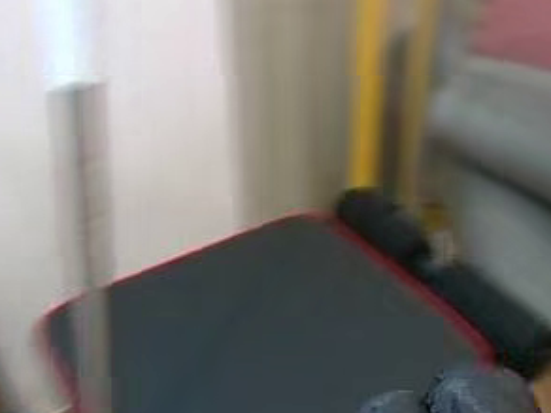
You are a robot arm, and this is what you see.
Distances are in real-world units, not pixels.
* **distance between the point at (384, 225) and the point at (410, 249):** 0.04 metres
* **distance between the point at (482, 325) and the point at (514, 338):** 0.03 metres
* **camera distance difference the point at (384, 225) vs the point at (514, 338):** 0.14 metres
* **measured depth of the point at (410, 249):** 0.72 metres
* **the point at (482, 325) camera range:** 0.64 metres
